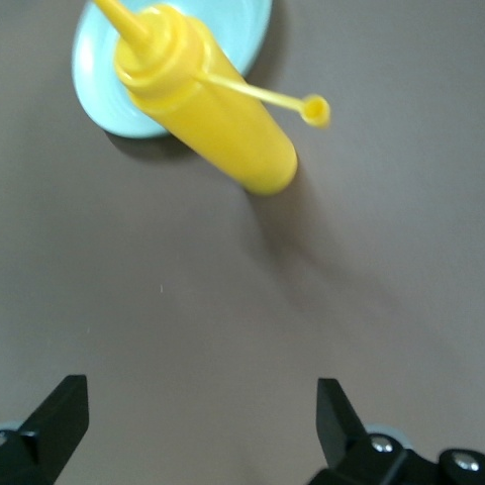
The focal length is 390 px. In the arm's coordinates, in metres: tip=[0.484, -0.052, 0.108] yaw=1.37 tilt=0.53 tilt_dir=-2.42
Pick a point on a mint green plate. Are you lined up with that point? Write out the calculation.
Mint green plate: pixel (250, 30)
Going straight down, the gripper lands at: (285, 360)
Error right in the image ≈ -0.014 m
Error up in the image ≈ 0.248 m
Image right, in the arm's axes = (cos(yaw), sin(yaw)) = (cos(1.37), sin(1.37)) = (0.199, 0.980)
Image up, in the arm's axes = (-sin(yaw), cos(yaw)) = (-0.980, 0.199)
Move = error right × image right + error up × image up = -0.014 × (0.199, 0.980) + 0.248 × (-0.980, 0.199) = (-0.246, 0.036) m
Target = tip + move = (0.484, -0.052) + (-0.246, 0.036) = (0.238, -0.016) m
Length of the move = √((-0.246)² + 0.036²) = 0.249 m
Lined up (within 0.02 m)? 0.249 ≥ 0.02, so no
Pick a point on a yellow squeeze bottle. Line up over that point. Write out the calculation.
Yellow squeeze bottle: pixel (205, 106)
Going straight down, the gripper lands at: (285, 360)
Error right in the image ≈ 0.006 m (measured in the arm's xy plane; from this camera angle, the point appears left of the landing spot)
Error up in the image ≈ 0.121 m
Image right, in the arm's axes = (cos(yaw), sin(yaw)) = (cos(1.37), sin(1.37)) = (0.199, 0.980)
Image up, in the arm's axes = (-sin(yaw), cos(yaw)) = (-0.980, 0.199)
Move = error right × image right + error up × image up = 0.006 × (0.199, 0.980) + 0.121 × (-0.980, 0.199) = (-0.117, 0.030) m
Target = tip + move = (0.484, -0.052) + (-0.117, 0.030) = (0.367, -0.022) m
Length of the move = √((-0.117)² + 0.030²) = 0.121 m
Already lined up (within 0.02 m)? 0.121 ≥ 0.02, so no
